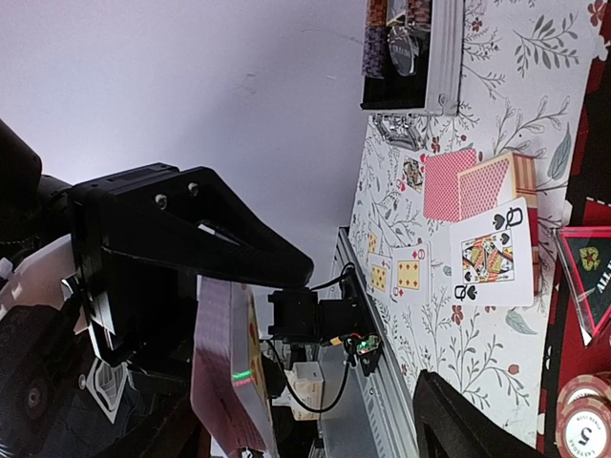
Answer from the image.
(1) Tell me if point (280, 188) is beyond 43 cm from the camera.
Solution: Yes
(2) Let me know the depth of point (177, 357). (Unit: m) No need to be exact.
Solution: 0.15 m
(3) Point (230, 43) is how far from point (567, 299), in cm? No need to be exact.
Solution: 56 cm
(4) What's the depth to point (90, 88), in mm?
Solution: 471 mm
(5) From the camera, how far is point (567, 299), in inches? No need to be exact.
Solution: 5 in
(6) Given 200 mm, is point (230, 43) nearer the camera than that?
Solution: No
